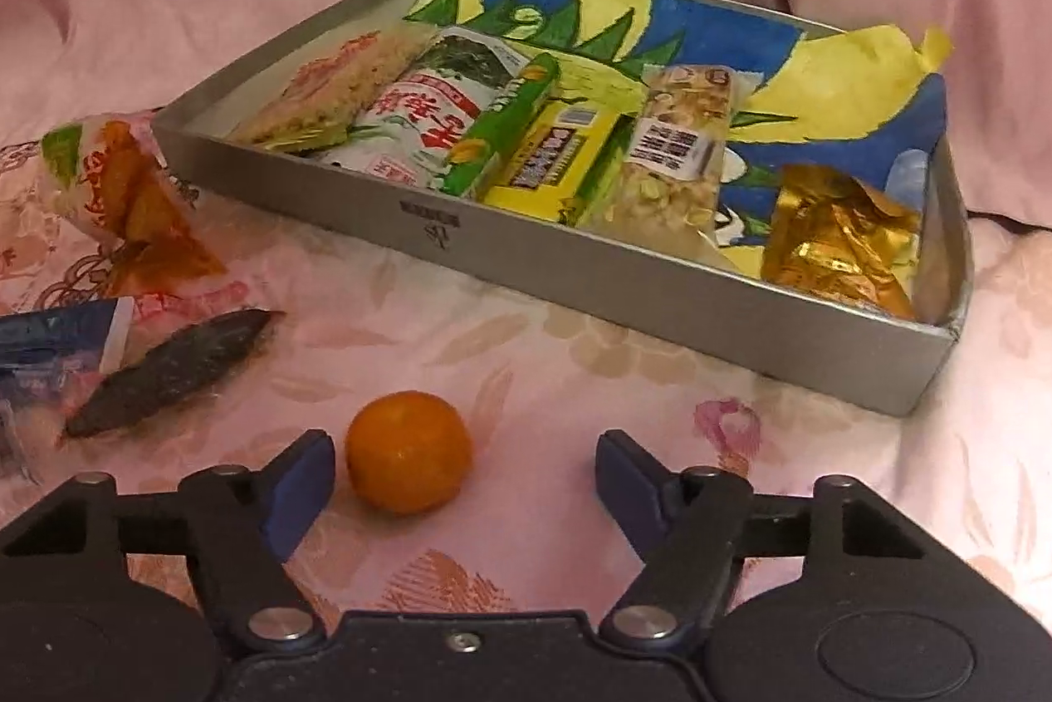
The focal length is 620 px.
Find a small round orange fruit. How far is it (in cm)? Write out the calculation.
Pixel: (409, 451)
Edges: (400, 391), (419, 515)
Span in pixels = √((419 - 400)² + (515 - 391)²) = 125 px
Actual span ≈ 3.4 cm
Distance from the camera = focal length × actual span / span in pixels = 620 × 3.4 / 125 = 16.9 cm
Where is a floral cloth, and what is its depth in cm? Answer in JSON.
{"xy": [540, 370], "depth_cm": 18.9}
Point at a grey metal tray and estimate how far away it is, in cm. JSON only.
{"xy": [623, 287], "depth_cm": 18.3}
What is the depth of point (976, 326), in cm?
16.0
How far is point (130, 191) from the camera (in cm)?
23.7
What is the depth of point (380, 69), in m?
0.286
